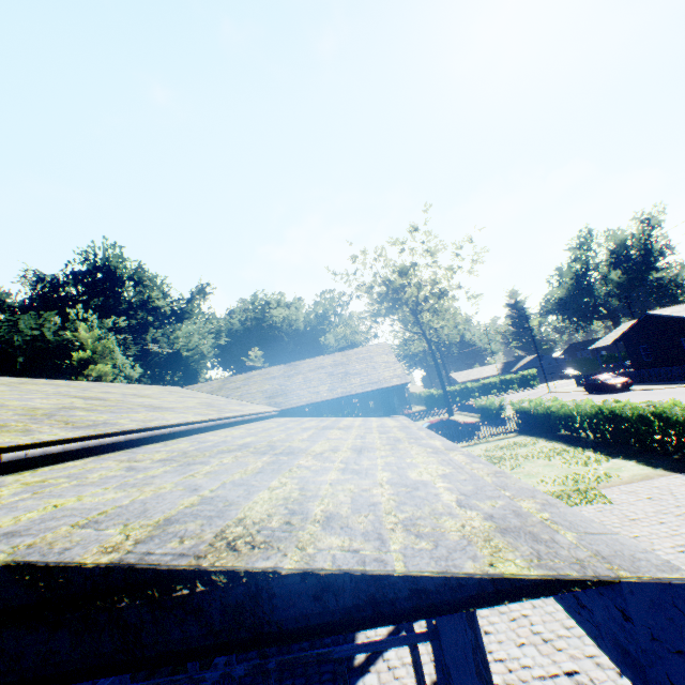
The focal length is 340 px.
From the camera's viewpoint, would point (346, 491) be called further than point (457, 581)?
Yes

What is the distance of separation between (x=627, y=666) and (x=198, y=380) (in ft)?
164

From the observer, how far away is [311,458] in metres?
3.41

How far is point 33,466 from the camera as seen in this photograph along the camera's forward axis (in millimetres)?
3086

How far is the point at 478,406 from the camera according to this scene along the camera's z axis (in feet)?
106

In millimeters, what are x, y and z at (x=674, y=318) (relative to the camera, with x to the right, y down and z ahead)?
(30883, -2238, 31828)

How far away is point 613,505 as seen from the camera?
31.0 feet

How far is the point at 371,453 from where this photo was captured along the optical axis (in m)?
3.70

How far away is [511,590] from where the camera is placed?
45.2 inches

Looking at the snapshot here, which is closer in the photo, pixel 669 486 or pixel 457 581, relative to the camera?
pixel 457 581

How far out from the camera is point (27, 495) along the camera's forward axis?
7.24 ft

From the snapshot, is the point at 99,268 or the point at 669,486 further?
the point at 99,268

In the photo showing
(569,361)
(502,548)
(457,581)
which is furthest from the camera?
(569,361)

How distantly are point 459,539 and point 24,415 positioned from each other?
505 cm

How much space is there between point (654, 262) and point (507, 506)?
102 meters

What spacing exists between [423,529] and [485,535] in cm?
26

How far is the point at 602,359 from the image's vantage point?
60406mm

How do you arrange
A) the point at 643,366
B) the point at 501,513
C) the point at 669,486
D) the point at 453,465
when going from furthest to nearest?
1. the point at 643,366
2. the point at 669,486
3. the point at 453,465
4. the point at 501,513

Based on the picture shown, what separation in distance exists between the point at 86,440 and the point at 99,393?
5.71 meters

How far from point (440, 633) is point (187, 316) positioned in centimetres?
5242

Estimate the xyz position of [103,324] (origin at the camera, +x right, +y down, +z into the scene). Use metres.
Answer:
(-25.49, -1.88, 36.50)

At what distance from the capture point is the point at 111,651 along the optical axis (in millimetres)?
1217

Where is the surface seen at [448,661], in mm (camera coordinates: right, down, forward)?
(487, 1462, 1567)
